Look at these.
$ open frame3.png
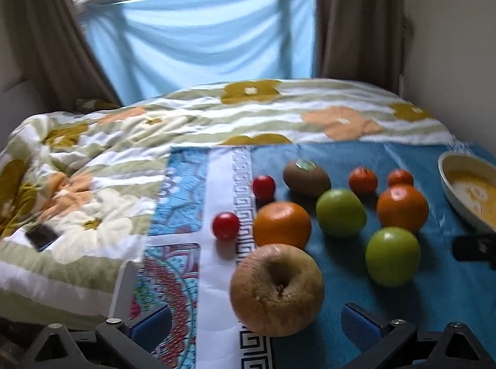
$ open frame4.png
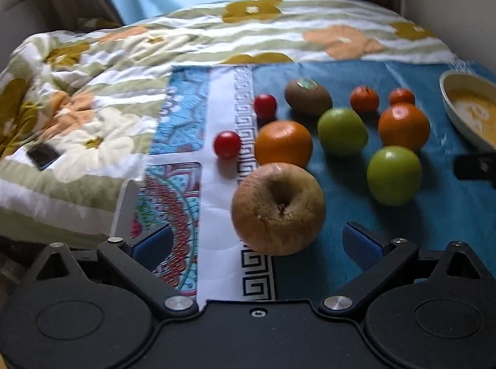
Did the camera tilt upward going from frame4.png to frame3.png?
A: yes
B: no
A: yes
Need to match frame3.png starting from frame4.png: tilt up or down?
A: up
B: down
A: up
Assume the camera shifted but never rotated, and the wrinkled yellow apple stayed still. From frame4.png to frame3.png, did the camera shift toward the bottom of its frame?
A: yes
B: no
B: no
